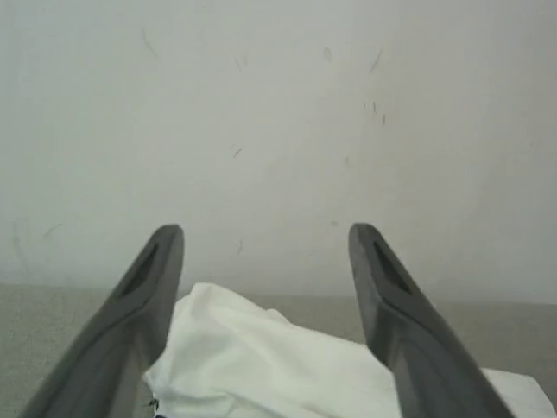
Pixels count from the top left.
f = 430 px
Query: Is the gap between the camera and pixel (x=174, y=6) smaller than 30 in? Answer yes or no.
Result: yes
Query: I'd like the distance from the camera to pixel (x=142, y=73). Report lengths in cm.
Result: ~44 cm
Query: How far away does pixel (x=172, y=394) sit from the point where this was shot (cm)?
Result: ~27 cm
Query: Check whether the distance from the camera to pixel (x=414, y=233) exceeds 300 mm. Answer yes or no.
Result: yes
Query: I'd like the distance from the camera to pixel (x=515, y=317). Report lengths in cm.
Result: ~54 cm
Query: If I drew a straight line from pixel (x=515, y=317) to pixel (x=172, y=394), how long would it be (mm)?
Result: ~448 mm
